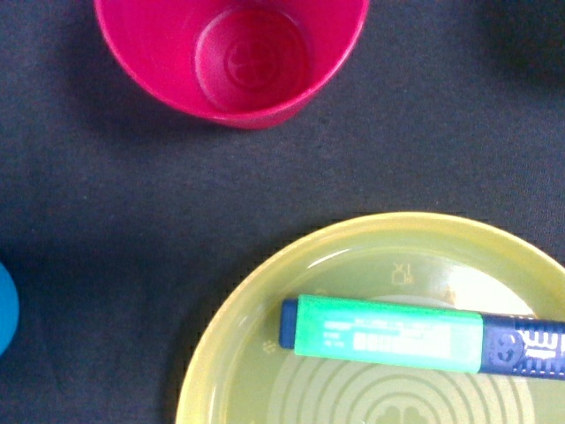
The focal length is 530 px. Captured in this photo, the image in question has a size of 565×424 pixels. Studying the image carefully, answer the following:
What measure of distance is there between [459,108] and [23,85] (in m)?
0.189

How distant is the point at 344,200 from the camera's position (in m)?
0.234

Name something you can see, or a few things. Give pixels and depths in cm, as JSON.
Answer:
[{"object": "yellow-green plate", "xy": [265, 318], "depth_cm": 23.1}, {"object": "green highlighter", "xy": [389, 335], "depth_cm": 21.7}, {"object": "magenta-pink cup", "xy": [233, 53], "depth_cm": 23.3}, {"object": "blue cup", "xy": [4, 310], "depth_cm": 21.7}]

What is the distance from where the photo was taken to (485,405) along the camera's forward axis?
0.232 m

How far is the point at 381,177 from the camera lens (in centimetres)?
23.4

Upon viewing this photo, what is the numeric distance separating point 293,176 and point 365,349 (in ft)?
0.258

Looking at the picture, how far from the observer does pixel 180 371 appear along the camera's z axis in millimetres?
235

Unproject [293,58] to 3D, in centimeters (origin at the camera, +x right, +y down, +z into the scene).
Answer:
(0.4, -6.7, 23.3)

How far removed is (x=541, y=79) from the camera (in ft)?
0.765

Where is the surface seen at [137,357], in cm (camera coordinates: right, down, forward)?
(-6.4, 6.3, 23.5)

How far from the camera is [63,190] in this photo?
0.235 m

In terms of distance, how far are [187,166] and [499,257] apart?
13.8cm

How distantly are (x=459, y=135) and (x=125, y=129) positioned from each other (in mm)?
145

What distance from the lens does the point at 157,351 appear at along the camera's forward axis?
0.771 ft

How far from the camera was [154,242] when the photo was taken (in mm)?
235
